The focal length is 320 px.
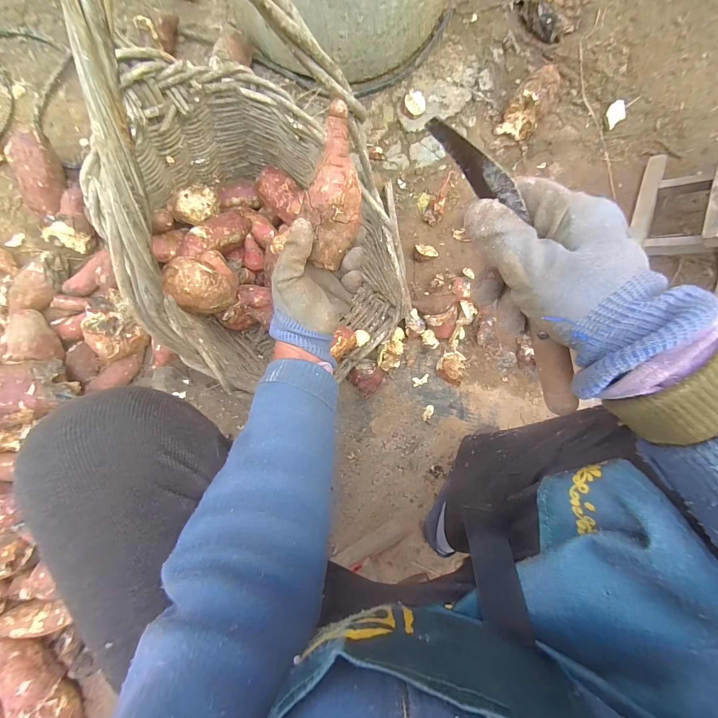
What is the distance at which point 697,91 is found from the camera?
696 millimetres

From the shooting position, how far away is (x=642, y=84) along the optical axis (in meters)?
0.690

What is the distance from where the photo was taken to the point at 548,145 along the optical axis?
0.708 m

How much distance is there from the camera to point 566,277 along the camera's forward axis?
16.5 cm

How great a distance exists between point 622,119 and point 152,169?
93.5 cm

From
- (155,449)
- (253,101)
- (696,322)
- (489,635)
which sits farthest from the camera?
(253,101)

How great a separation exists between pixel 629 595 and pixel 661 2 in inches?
44.75

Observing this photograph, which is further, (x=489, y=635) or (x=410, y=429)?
(x=410, y=429)

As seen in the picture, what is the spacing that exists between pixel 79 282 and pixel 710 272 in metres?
1.304

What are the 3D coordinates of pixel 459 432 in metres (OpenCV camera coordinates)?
(0.199, 0.147, 0.630)

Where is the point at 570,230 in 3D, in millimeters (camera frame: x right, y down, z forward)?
(113, -69, 169)

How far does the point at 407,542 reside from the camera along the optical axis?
1.964 feet

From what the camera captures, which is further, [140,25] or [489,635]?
[140,25]

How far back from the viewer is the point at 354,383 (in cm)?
63.4

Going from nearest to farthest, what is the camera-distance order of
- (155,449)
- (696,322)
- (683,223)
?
(696,322) → (155,449) → (683,223)

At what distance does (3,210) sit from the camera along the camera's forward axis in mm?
680

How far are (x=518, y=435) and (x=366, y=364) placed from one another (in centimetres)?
29.9

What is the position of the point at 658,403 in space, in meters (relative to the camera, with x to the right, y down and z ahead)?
(0.157, 0.023, 0.166)

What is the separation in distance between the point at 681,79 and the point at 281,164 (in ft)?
2.932

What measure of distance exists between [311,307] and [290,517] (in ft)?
0.663

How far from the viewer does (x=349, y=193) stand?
30.7 cm

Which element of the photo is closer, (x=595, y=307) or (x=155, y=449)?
(x=595, y=307)

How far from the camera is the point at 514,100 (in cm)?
65.6
